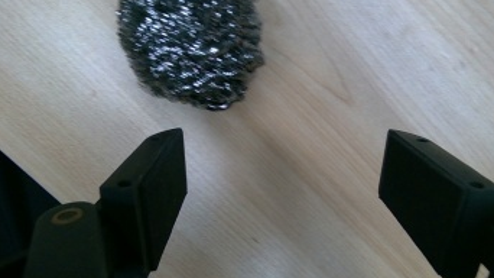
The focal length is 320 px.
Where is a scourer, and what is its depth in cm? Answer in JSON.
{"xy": [189, 23], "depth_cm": 9.5}
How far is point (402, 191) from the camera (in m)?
0.091
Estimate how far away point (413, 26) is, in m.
0.142
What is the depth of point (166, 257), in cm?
15.6
